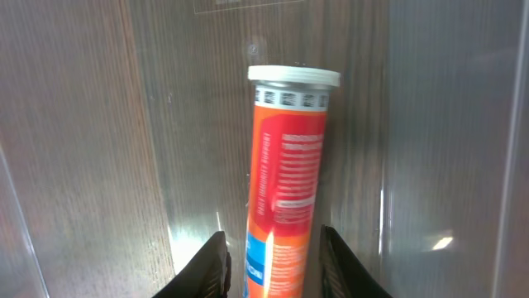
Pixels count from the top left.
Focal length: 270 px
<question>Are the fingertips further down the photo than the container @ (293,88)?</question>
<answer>Yes.</answer>
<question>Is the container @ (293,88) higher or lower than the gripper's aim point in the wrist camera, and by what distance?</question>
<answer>2.2 inches up in the wrist view.</answer>
